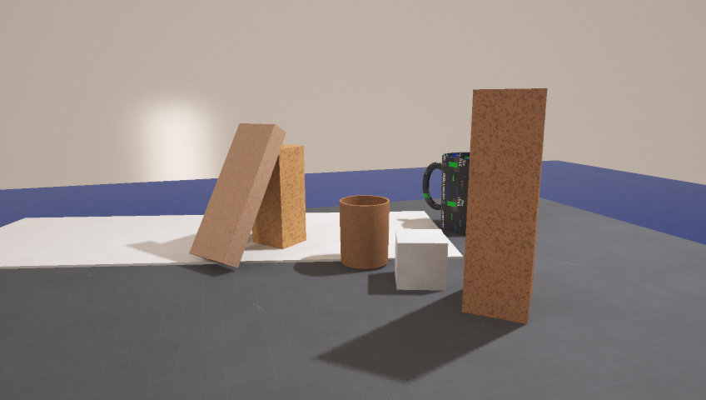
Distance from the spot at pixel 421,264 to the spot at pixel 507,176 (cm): 13
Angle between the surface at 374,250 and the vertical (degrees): 1
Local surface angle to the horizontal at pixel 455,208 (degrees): 89
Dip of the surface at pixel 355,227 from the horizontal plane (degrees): 89
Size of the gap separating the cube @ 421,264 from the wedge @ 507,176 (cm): 2
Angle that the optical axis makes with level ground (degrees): 12
